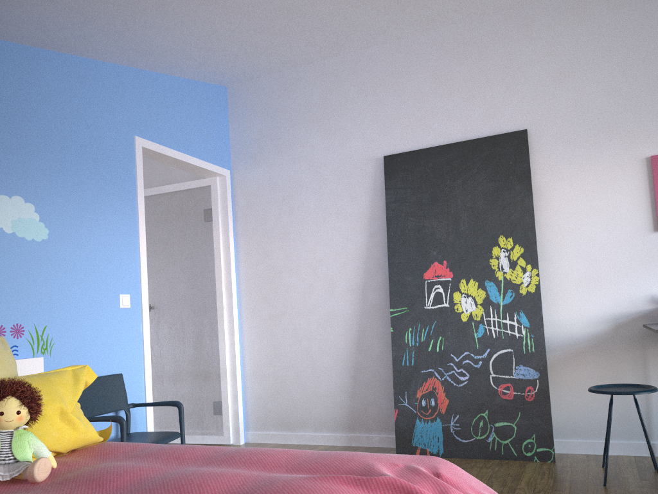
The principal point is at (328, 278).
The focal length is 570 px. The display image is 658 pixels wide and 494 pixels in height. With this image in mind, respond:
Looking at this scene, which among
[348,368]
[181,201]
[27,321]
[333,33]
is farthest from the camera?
[181,201]

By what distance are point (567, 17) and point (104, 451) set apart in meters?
3.54

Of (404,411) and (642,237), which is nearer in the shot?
(642,237)

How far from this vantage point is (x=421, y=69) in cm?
393

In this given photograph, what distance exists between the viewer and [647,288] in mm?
3303

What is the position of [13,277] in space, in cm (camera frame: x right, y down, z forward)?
(-152, 0, 274)

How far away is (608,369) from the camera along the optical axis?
337 centimetres

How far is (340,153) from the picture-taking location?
4154 mm

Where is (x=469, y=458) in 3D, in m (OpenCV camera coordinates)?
(0.85, 1.10, 3.46)

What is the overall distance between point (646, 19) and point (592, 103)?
0.55 meters

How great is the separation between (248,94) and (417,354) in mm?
2441

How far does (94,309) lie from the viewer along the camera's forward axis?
3171mm

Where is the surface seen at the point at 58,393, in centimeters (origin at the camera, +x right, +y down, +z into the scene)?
(-100, 43, 211)

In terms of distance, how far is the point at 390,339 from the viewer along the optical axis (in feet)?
12.9

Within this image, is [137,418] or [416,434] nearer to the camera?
[137,418]

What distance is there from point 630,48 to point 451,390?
231 centimetres

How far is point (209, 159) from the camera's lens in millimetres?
4289

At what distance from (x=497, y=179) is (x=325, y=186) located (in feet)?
4.07

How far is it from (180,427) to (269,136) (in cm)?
234

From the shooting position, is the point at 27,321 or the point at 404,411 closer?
the point at 27,321

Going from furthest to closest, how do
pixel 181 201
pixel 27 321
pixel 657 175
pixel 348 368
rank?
1. pixel 181 201
2. pixel 348 368
3. pixel 657 175
4. pixel 27 321

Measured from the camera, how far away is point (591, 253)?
11.3ft

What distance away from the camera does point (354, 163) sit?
4.11m
